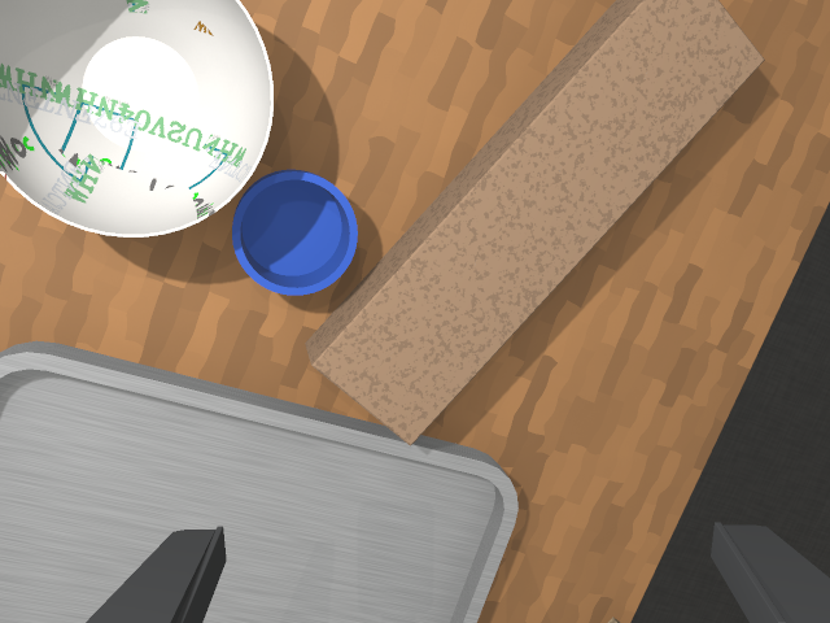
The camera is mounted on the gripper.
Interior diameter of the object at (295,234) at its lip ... 4.6cm
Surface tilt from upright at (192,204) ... 22 degrees
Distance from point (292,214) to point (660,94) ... 17.1cm
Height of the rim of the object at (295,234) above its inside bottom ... 2.3cm
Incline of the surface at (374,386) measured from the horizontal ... 0 degrees
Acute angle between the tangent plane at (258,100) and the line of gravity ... 21 degrees
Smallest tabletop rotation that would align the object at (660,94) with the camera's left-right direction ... 46 degrees
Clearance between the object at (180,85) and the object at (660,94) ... 7.3cm
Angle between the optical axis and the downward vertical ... 18 degrees
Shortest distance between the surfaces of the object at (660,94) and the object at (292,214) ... 1.5cm
